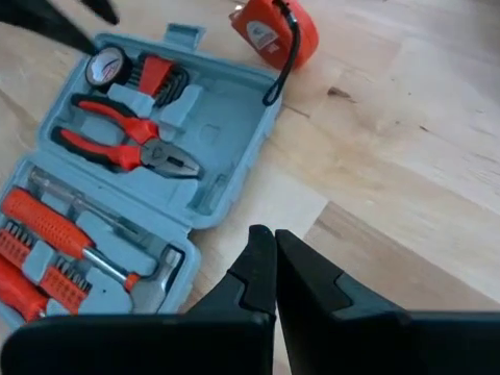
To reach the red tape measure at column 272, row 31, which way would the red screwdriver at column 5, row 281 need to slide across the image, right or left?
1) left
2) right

2)

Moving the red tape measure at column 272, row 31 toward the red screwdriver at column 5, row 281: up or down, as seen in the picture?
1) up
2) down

2)

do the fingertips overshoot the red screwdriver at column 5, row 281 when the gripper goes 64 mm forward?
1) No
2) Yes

1)

